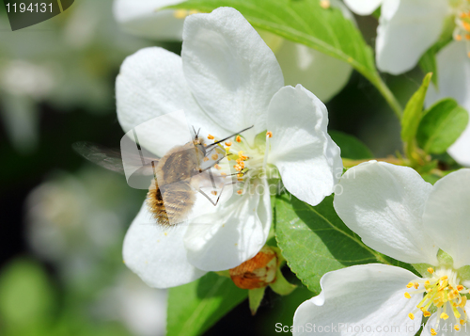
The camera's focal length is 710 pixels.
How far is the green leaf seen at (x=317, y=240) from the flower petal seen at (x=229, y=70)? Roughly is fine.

0.03 m

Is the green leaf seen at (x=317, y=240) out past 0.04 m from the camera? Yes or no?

yes

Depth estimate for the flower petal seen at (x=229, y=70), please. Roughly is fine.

0.10 m

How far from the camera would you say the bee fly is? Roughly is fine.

0.10 m

